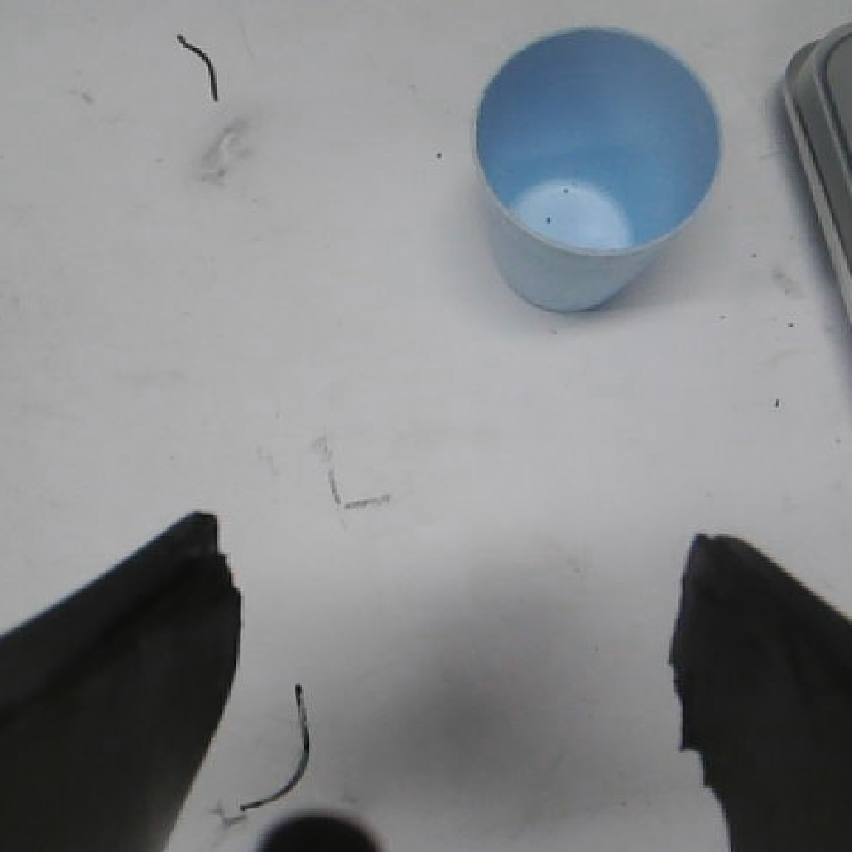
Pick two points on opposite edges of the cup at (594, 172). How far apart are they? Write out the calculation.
Physical span ≈ 8.4 cm
Opposite edges: (488, 83), (669, 235)
Apparent span = √((669 − 488)² + (235 − 83)²) = 236 px
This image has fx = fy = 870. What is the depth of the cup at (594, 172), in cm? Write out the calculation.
Depth = focal length × physical span / apparent span = 870 × 8.4 / 236 = 31.0 cm
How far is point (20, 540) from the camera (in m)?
0.311
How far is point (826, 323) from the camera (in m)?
0.337
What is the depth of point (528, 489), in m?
0.319
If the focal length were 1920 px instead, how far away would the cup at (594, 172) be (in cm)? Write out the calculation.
Depth = focal length × physical span / apparent span = 1920 × 8.4 / 236 = 68.3 cm
